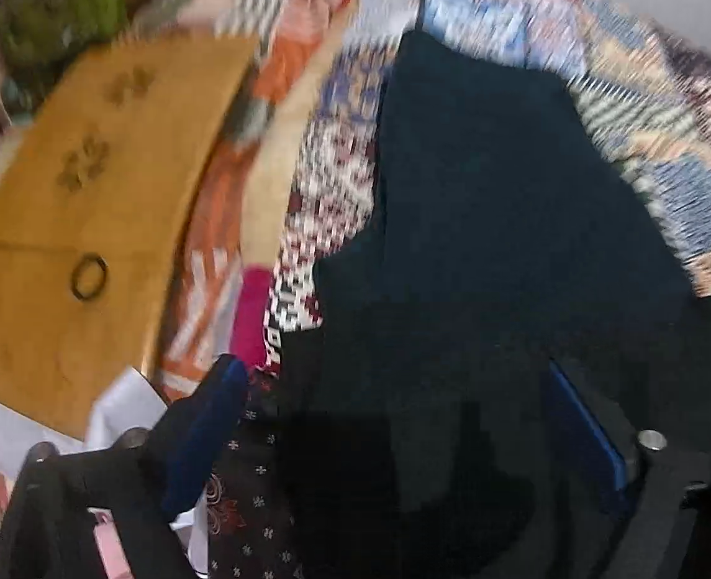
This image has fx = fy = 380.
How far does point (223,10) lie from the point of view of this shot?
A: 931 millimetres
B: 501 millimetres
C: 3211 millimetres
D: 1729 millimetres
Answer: B
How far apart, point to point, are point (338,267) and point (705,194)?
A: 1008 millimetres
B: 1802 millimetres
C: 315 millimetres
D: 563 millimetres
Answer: C
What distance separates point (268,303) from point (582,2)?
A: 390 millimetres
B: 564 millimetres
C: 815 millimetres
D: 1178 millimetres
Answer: B
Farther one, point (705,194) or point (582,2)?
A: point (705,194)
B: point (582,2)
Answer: B
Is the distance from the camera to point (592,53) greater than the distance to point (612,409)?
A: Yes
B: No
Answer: A
